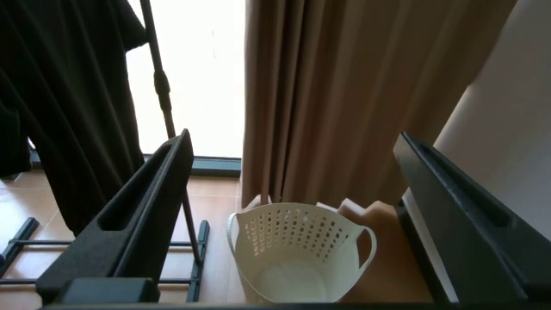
> distance camera the surface at (x=461, y=81)
Around 94.7 centimetres.
> distance camera the surface at (x=517, y=126)
Around 78.2 centimetres.
> distance camera the surface at (x=485, y=158)
Around 88.3 centimetres.
> distance camera the surface at (x=236, y=22)
Around 116.7 centimetres.
> distance camera the surface at (x=246, y=143)
Around 111.8 centimetres.
> distance camera the surface at (x=210, y=58)
Around 127.9 centimetres.
> distance from camera to the surface at (x=235, y=21)?
116.3 centimetres, roughly.
